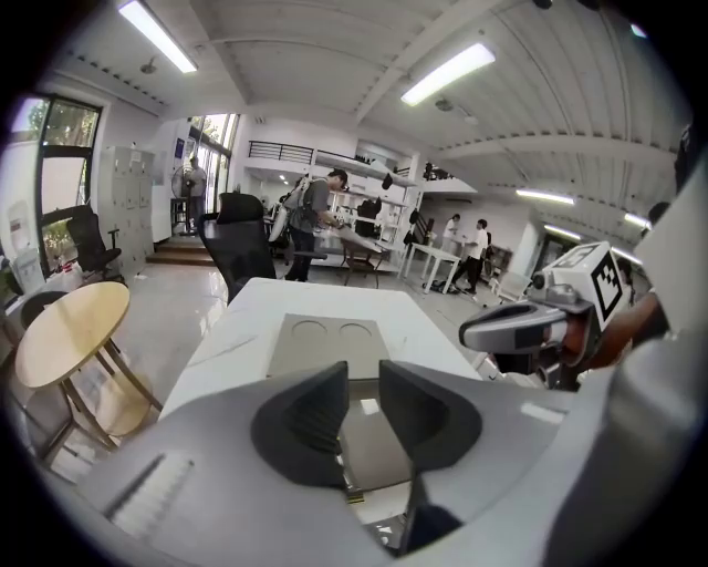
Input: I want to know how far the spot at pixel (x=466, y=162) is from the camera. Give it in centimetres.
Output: The camera is 288.0 cm from the spot at pixel (x=466, y=162).
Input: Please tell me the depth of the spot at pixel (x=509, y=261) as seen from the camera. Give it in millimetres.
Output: I'd estimate 4158 mm.
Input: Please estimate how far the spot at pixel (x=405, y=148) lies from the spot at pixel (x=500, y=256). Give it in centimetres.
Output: It's about 440.6 cm.
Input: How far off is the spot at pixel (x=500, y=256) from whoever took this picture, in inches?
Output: The spot at pixel (x=500, y=256) sits about 172.2 in away.
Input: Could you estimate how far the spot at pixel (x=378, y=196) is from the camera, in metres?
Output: Around 2.576 m.
